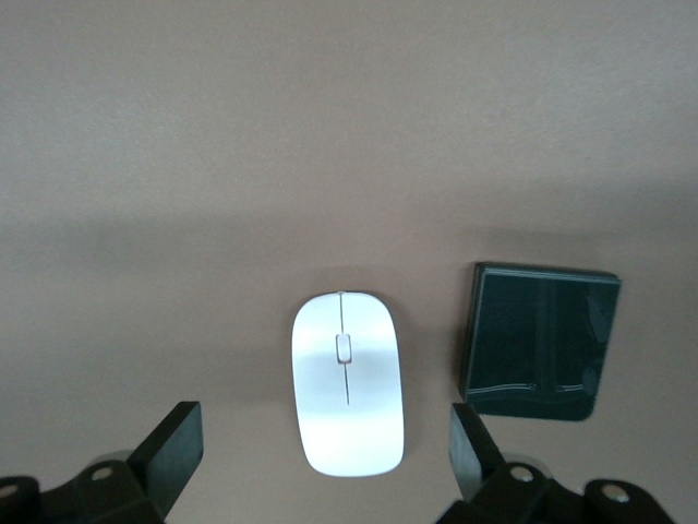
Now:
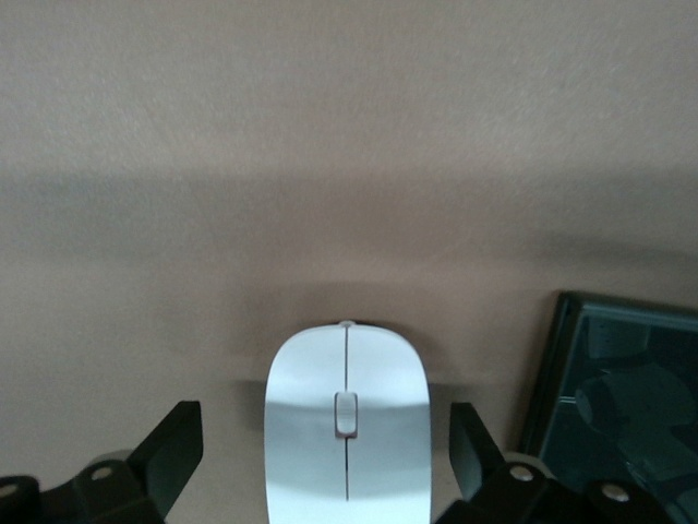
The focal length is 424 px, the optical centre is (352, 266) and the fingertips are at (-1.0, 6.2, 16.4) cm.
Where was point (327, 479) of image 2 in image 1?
[334, 391]
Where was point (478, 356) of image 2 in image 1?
[427, 309]
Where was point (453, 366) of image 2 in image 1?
[411, 317]
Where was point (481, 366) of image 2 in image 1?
[429, 316]
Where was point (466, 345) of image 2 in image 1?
[419, 302]
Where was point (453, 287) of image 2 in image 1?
[407, 264]
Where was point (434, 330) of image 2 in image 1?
[397, 293]
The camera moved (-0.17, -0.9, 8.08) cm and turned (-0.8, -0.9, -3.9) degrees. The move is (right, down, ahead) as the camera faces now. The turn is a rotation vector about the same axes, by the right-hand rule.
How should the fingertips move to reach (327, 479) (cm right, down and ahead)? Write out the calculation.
Match in image 1: (334, 391)
Lens distortion: small
With the camera's turn undone = (334, 391) rotated by (0.8, 0.9, 3.9) degrees = (333, 383)
Shift in y = 383 - 479 = -96 px
Pixels from centre = 383 - 266 = 117 px
Depth = (focal length × move down - pixels from centre × move ahead) / shift = (424 × (-0.9) - 117 × 8.08) / (-96) = (-381.6 - 945.36) / (-96) = -1326.96 / (-96) = 13.8 cm
Right of the camera = (x - centre x) × depth / focal length = (327 - 352) × 13.8 / 424 = -0.8 cm
Down from the camera = (y - centre y) × depth / focal length = (479 - 266) × 13.8 / 424 = 6.9 cm
Offset = (right, down, depth) - fingertips = (-0.8, 6.9, 13.8) - (-1.0, 6.2, 16.4) = (0.2, 0.7, -2.6) cm
Between the fingers? maybe
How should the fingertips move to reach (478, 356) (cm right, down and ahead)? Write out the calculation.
Match in image 1: (427, 309)
Lens distortion: small
With the camera's turn undone = (427, 309) rotated by (0.8, 0.9, 3.9) degrees = (431, 308)
Shift in y = 308 - 356 = -48 px
Pixels from centre = 308 - 266 = 42 px
Depth = (focal length × move down - pixels from centre × move ahead) / shift = (424 × (-0.9) - 42 × 8.08) / (-48) = (-381.6 - 339.36) / (-48) = -720.96 / (-48) = 15.0 cm
Right of the camera = (x - centre x) × depth / focal length = (478 - 352) × 15.0 / 424 = 4.5 cm
Down from the camera = (y - centre y) × depth / focal length = (356 - 266) × 15.0 / 424 = 3.2 cm
Offset = (right, down, depth) - fingertips = (4.5, 3.2, 15.0) - (-1.0, 6.2, 16.4) = (5.5, -3.0, -1.4) cm
Between the fingers? no
